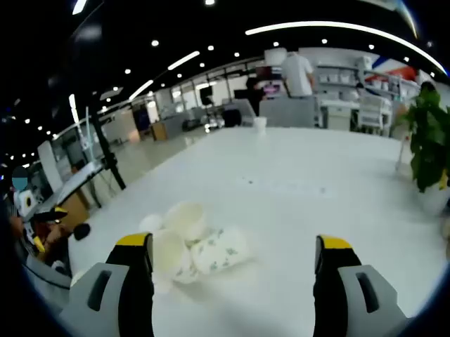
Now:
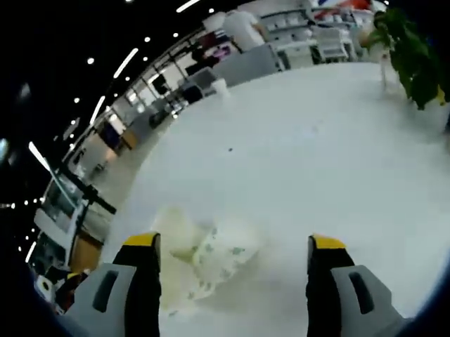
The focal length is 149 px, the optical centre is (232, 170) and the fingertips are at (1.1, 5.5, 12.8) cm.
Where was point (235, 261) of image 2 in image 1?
[226, 259]
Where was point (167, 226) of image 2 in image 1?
[181, 215]
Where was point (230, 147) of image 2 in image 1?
[248, 178]
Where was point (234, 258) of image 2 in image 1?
[227, 257]
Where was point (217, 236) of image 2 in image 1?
[221, 236]
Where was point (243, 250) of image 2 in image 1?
[236, 253]
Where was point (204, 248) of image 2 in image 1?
[207, 242]
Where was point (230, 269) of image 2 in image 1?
[220, 265]
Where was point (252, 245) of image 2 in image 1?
[245, 252]
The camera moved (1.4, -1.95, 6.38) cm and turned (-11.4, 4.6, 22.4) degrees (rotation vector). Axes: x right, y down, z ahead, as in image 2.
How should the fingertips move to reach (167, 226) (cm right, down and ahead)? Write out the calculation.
Match in image 1: (181, 215)
Lens distortion: too large to triangulate
Depth by eye ≈ 17.0 cm
Right of the camera ≈ -8.3 cm
Down from the camera ≈ 7.2 cm
Offset = (right, down, depth) - fingertips = (-8.3, 7.2, 17.0) - (1.1, 5.5, 12.8) = (-9.4, 1.7, 4.2) cm
Between the fingers? no
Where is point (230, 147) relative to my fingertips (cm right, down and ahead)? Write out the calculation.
Match in image 1: (248, 178)
Lens distortion: small
With the camera's turn undone = (248, 178) rotated by (11.4, -4.6, -22.4) degrees = (232, 145)
Disparity in x = 232 - 230 = 2 px, too small to triangulate
Depth by eye ≈ 36.3 cm
Right of the camera ≈ -0.3 cm
Down from the camera ≈ -5.9 cm
Offset = (right, down, depth) - fingertips = (-0.3, -5.9, 36.3) - (1.1, 5.5, 12.8) = (-1.4, -11.4, 23.5) cm
Between the fingers? no
